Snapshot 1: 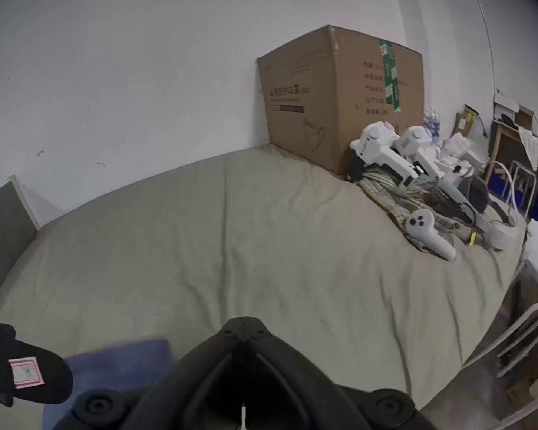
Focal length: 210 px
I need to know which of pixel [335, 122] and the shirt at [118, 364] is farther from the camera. pixel [335, 122]
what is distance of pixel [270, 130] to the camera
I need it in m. 1.131 m
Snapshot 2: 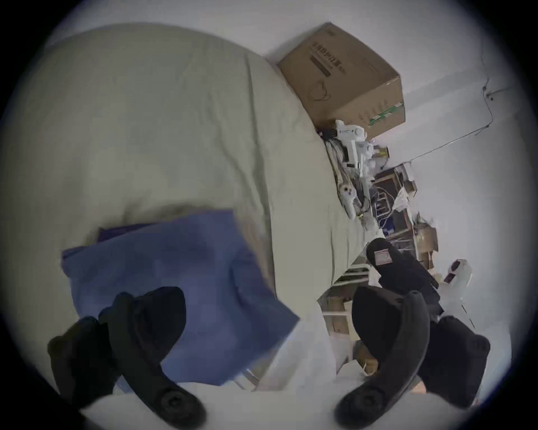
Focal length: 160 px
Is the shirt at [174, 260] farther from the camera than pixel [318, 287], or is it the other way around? pixel [318, 287]
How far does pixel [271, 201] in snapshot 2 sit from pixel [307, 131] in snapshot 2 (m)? 0.419 m
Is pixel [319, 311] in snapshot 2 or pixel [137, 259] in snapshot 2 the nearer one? pixel [137, 259] in snapshot 2
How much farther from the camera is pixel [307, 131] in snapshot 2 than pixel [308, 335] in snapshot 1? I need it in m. 0.306 m
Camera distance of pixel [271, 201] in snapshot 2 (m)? 0.298 m
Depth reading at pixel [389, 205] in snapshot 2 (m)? 2.008 m
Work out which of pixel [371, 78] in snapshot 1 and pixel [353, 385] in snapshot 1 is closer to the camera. pixel [353, 385] in snapshot 1
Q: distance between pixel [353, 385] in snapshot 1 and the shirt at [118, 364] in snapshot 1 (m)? 0.308 m
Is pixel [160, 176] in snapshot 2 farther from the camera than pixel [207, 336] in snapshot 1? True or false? false
